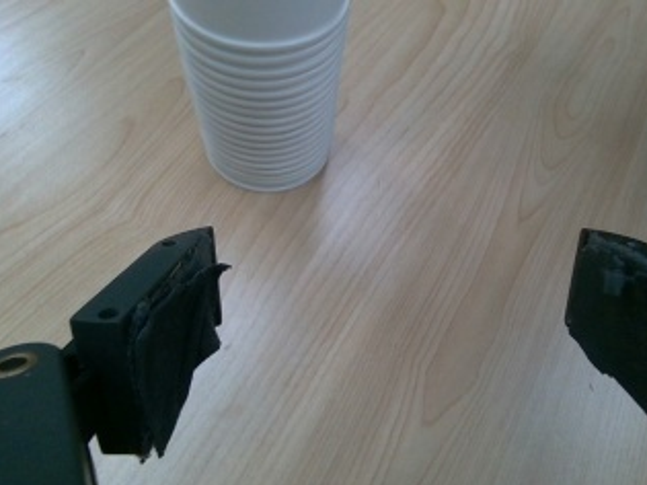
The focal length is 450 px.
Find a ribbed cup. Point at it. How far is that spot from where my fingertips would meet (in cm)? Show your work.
Where the fingertips would meet: at (389, 272), depth ~ 11.2 cm
Ribbed cup: at (261, 93), depth ~ 18.0 cm
Forward = object depth - fingertip depth = 18.0 - 11.2 = 6.8 cm
Right of the fingertips ~ -4.5 cm
Down from the fingertips ~ -6.8 cm
Straight-line distance = sqrt(forward**2 + right**2 + down**2) = sqrt(6.8**2 + (-4.5)**2 + (-6.8)**2) = 10.6 cm
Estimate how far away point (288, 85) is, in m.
0.180
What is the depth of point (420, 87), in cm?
29.5
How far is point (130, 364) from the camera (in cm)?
6.6
